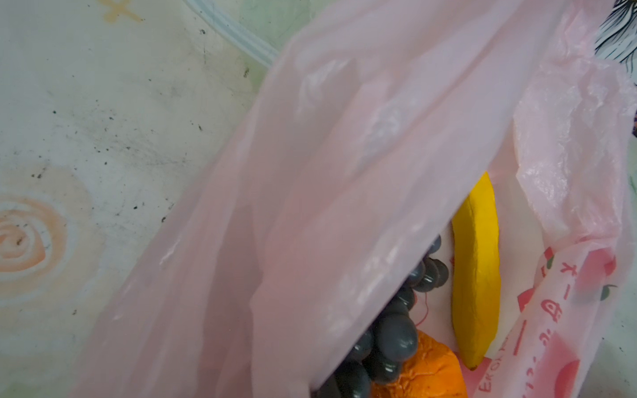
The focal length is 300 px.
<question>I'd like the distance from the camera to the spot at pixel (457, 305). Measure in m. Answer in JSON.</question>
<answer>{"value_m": 0.217}</answer>
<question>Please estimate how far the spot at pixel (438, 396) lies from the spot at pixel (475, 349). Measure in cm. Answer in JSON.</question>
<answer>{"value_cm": 6.7}</answer>
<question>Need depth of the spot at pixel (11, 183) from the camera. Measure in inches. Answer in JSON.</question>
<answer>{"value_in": 5.2}</answer>
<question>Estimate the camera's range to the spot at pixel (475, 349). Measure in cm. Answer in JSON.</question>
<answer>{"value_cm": 19.5}</answer>
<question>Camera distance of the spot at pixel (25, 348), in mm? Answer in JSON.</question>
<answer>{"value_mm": 120}</answer>
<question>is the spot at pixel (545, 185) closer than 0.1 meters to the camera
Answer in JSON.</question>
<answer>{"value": false}</answer>
